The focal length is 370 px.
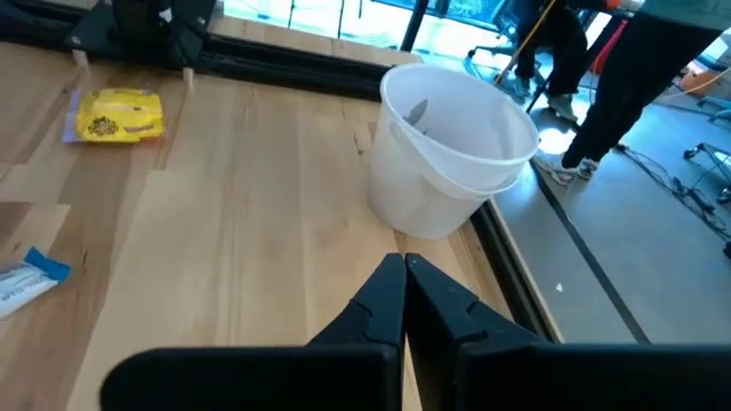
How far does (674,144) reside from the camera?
3.050 meters

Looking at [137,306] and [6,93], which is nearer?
[137,306]

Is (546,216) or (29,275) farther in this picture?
(546,216)

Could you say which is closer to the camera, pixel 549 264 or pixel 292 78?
pixel 292 78

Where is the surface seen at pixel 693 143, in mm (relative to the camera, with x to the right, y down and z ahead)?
(2782, -547, 3191)

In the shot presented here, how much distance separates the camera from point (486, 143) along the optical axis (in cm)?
38.4

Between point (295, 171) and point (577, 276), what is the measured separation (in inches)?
65.75

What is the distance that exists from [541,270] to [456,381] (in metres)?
1.757

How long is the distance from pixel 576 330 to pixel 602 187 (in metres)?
1.180

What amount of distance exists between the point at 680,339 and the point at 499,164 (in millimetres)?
1885

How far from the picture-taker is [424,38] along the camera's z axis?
2978 mm

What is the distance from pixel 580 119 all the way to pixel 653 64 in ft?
3.852

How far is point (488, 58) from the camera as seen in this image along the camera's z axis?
301.7 centimetres

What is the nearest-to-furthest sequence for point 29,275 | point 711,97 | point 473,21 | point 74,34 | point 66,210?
point 29,275 < point 66,210 < point 74,34 < point 473,21 < point 711,97

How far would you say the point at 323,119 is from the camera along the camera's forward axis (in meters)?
0.457

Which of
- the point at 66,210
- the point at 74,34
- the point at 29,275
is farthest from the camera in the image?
the point at 74,34

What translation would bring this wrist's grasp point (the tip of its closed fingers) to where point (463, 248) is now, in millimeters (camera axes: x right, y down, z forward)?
(80, 24, 266)

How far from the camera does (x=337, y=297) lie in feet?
0.978

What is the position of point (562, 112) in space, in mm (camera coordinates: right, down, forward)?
(1408, -697, 2747)

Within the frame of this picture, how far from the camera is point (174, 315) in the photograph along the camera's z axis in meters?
0.253

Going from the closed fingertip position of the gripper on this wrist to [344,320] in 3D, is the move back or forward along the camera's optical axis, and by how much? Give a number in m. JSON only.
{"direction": "back", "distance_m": 0.043}

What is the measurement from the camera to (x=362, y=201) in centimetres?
38.0

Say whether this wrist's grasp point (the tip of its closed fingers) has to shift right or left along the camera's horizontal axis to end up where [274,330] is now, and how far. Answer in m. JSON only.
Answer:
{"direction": "left", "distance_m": 0.081}

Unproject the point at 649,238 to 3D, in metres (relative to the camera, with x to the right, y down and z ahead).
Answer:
(1.524, 0.175, 2.031)

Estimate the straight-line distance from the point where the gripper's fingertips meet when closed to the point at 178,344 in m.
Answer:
0.204

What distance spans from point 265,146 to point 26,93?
8.84 inches

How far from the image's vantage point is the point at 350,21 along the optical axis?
2835mm
